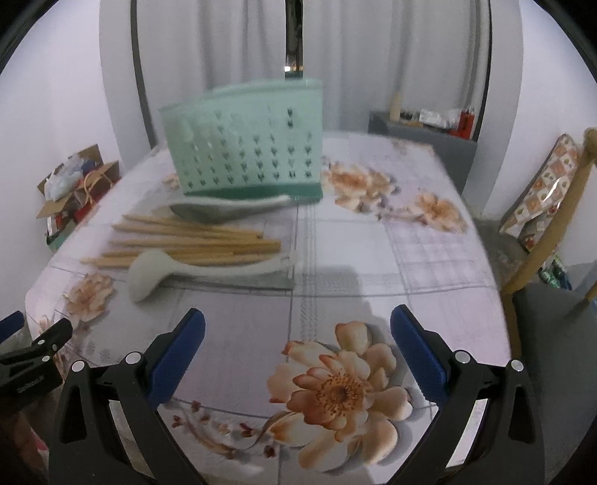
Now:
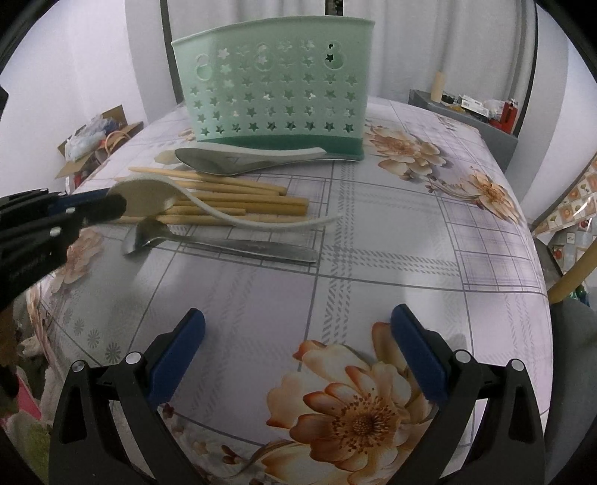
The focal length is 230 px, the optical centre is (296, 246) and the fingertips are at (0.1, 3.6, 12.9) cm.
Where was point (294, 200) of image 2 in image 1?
[270, 241]
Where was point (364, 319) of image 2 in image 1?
[329, 322]
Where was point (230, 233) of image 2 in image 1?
[222, 271]
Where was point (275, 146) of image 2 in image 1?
[250, 195]
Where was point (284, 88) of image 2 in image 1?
[254, 147]
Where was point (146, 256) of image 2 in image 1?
[157, 293]
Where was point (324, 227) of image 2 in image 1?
[294, 259]
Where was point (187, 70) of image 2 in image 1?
[172, 134]
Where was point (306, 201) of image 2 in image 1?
[278, 241]
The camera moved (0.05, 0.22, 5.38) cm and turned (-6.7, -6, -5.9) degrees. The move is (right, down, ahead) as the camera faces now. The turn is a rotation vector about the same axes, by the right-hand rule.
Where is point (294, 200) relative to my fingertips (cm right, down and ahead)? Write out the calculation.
In image 1: (270, 241)
Lens distortion: small
With the camera's turn undone = (270, 241) rotated by (6.7, 6, 5.9) degrees = (296, 213)
Parallax in y = 213 - 200 = 13 px
Pixels from centre = 213 - 246 = -33 px
Depth = (focal length × move down - pixels from centre × move ahead) / parallax = (230 × 0.22 - (-33) × 5.38) / 13 = (50.6 - (-177.54)) / 13 = 228.14 / 13 = 17.5 cm
Right of the camera = (x - centre x) × depth / focal length = (294 - 296) × 17.5 / 230 = -0.2 cm
Down from the camera = (y - centre y) × depth / focal length = (200 - 246) × 17.5 / 230 = -3.5 cm
From the fingertips = (right, down, depth) - fingertips = (-0.2, -3.5, 17.5) - (0.1, 3.6, 12.9) = (-0.3, -7.1, 4.6) cm
Between the fingers? no
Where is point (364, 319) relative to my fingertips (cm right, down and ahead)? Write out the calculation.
In image 1: (329, 322)
Lens distortion: small
With the camera's turn undone = (329, 322) rotated by (6.7, 6, 5.9) degrees = (346, 298)
Parallax in y = 298 - 319 = -21 px
Pixels from centre = 298 - 246 = 52 px
Depth = (focal length × move down - pixels from centre × move ahead) / parallax = (230 × 0.22 - 52 × 5.38) / (-21) = (50.6 - 279.76) / (-21) = -229.16 / (-21) = 10.9 cm
Right of the camera ≈ 3.5 cm
Down from the camera ≈ 3.7 cm
From the fingertips = (right, down, depth) - fingertips = (3.5, 3.7, 10.9) - (0.1, 3.6, 12.9) = (3.4, 0.1, -2.0) cm
Between the fingers? maybe
